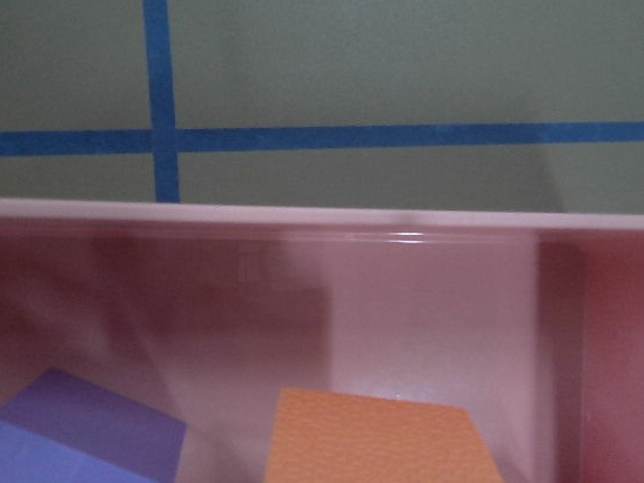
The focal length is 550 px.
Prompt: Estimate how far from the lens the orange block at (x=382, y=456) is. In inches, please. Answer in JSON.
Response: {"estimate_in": 5.0}

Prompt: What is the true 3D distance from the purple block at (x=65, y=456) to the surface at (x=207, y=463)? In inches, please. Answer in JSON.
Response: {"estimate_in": 3.1}

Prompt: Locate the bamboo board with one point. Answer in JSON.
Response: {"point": null}

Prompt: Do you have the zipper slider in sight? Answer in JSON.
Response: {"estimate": false}

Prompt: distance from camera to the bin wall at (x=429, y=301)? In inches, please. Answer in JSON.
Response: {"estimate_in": 10.1}

